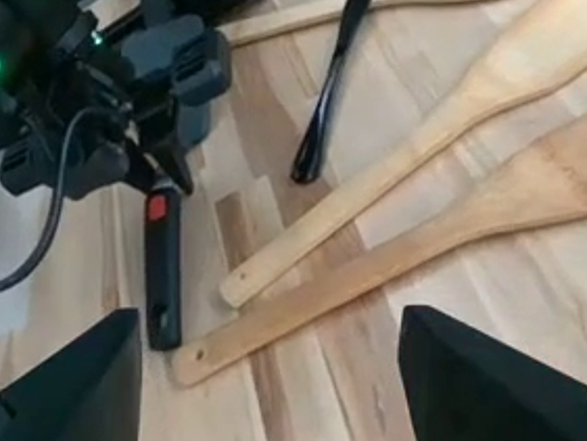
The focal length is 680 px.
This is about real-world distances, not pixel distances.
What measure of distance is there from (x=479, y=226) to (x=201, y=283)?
0.18 metres

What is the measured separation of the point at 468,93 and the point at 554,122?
0.06 meters

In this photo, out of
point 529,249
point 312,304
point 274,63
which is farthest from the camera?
point 274,63

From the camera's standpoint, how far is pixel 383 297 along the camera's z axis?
380mm

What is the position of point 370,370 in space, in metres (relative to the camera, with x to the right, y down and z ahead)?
(0.039, 0.078, 0.359)

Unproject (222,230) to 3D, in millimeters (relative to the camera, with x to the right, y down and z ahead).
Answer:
(-51, 7, 470)

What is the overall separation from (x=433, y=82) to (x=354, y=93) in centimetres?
5.7

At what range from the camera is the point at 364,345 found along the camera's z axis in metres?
0.37

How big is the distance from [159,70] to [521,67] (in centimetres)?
22.0

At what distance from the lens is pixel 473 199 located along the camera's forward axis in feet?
1.25

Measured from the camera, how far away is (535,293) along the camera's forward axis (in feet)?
1.13

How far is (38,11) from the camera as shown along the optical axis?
0.35 m

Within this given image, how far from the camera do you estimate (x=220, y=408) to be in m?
0.39

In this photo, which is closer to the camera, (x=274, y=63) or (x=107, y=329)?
(x=107, y=329)

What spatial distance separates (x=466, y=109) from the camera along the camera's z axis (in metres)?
0.42

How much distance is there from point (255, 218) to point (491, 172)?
156 millimetres

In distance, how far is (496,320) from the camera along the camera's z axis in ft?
1.13

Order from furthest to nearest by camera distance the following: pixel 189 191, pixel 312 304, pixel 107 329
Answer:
pixel 189 191 → pixel 312 304 → pixel 107 329

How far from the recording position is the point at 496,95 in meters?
0.42

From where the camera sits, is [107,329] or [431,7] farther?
[431,7]

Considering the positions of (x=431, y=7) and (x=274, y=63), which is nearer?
(x=431, y=7)

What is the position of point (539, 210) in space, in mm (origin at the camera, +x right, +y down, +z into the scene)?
(125, -5, 362)

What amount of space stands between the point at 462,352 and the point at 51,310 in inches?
18.56
